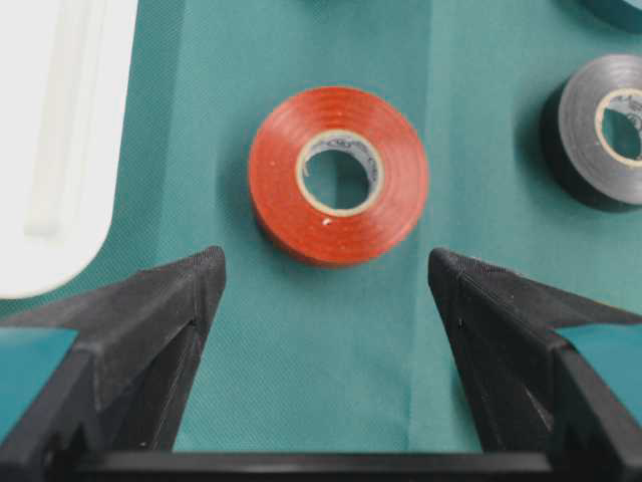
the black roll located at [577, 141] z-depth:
28.0 cm
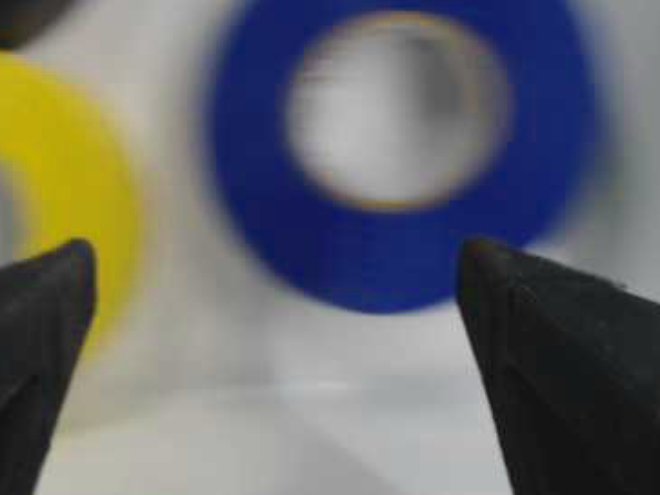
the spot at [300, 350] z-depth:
23.3 cm
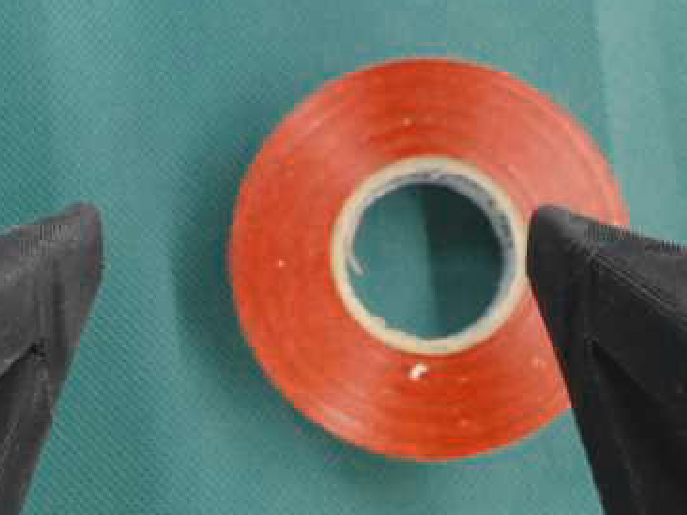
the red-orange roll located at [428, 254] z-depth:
24.5 cm
